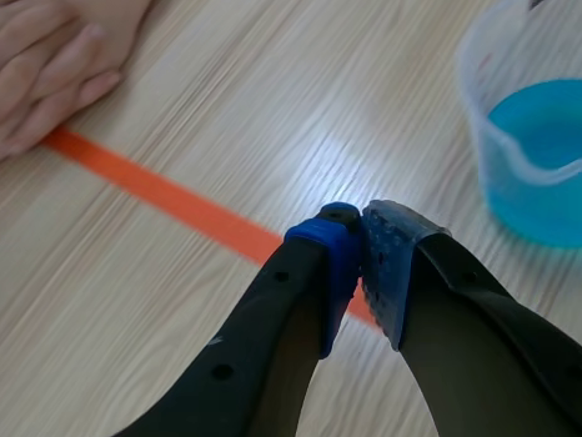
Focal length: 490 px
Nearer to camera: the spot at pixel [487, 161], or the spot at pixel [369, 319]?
It's the spot at pixel [487, 161].
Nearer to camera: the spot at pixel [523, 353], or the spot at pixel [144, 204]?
It's the spot at pixel [523, 353].
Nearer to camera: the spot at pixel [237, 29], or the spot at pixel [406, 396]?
It's the spot at pixel [406, 396].
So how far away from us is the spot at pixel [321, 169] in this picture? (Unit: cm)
Roughly 28.6 cm.
